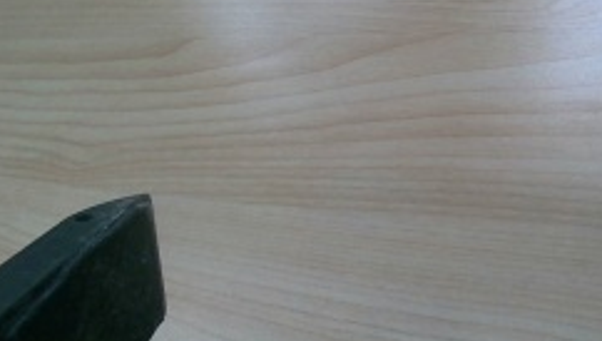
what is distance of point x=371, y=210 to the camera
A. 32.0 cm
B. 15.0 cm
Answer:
B. 15.0 cm
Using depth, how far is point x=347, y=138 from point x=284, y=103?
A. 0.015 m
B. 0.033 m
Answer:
B. 0.033 m
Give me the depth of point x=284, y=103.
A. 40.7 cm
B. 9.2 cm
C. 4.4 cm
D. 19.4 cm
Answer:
D. 19.4 cm
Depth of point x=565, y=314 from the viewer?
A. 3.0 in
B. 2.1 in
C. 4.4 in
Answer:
C. 4.4 in
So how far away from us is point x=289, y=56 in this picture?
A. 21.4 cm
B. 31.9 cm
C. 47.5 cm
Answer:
A. 21.4 cm
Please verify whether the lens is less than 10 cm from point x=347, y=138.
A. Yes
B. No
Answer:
B. No
